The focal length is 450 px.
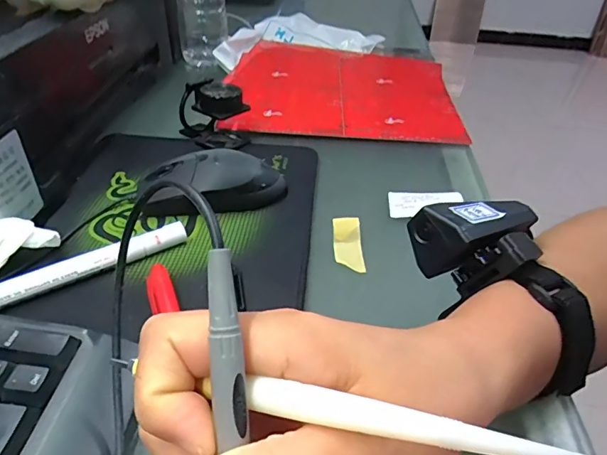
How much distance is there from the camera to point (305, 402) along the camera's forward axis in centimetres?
13.0

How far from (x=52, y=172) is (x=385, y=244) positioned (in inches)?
9.97

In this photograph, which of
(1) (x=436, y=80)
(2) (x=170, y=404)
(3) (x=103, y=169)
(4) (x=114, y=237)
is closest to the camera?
(2) (x=170, y=404)

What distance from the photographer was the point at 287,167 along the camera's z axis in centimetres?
40.6

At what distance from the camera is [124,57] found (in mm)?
569

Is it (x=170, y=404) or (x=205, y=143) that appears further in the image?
(x=205, y=143)

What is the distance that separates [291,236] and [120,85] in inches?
10.82

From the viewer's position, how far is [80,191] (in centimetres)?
36.6

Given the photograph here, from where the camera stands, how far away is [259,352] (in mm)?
135

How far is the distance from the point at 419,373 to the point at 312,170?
0.28m

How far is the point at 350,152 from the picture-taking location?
1.426 feet

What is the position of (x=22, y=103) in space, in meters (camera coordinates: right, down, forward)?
(-0.186, -0.082, 0.299)

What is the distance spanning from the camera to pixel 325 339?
139 millimetres

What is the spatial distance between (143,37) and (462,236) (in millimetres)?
506

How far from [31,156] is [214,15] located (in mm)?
366

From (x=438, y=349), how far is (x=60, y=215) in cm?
30.0

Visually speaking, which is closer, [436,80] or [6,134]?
[6,134]

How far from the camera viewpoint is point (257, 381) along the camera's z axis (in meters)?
0.14

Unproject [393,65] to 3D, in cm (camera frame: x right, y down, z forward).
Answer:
(11.9, -21.4, 59.8)

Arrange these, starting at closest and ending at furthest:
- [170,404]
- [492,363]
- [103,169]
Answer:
1. [170,404]
2. [492,363]
3. [103,169]

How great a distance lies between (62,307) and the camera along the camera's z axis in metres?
0.27

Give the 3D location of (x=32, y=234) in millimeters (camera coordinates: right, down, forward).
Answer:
(-170, 5, 283)

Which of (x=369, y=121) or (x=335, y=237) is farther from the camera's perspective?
(x=369, y=121)
